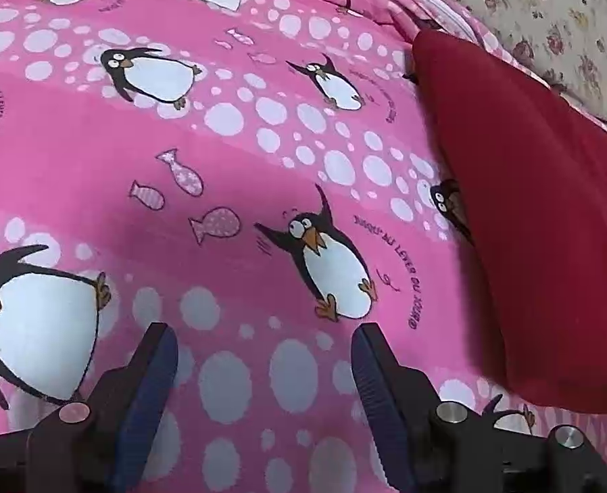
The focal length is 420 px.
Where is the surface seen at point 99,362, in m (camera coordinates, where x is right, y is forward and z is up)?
(-0.060, 0.109, -0.035)

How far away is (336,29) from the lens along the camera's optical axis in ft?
0.99

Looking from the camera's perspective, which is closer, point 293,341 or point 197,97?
point 293,341

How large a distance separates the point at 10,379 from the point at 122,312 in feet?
0.14

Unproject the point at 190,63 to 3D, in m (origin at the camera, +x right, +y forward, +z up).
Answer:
(-0.060, 0.203, 0.099)

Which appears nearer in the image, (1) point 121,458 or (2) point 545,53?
(1) point 121,458

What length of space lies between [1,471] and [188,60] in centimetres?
20.7

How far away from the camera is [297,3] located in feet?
0.97

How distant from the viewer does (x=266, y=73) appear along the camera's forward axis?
8.92 inches

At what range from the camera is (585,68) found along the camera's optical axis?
0.36m

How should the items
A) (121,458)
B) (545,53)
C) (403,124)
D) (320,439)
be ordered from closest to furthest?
(121,458) < (320,439) < (403,124) < (545,53)

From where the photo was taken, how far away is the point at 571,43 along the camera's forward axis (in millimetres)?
351

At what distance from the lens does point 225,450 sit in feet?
0.38

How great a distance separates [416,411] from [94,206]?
12.0 cm

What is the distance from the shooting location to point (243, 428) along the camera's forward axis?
120mm

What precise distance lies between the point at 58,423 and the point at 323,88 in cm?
23.0

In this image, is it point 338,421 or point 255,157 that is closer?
point 338,421

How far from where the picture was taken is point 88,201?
0.13 meters

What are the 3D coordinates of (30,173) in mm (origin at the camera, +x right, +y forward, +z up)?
(-99, 127, 26)

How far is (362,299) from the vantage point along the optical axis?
0.17 metres

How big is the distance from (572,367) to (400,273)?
8.7 centimetres

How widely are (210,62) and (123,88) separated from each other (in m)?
0.06

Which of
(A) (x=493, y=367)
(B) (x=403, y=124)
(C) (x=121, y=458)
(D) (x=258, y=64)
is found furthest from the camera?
(B) (x=403, y=124)
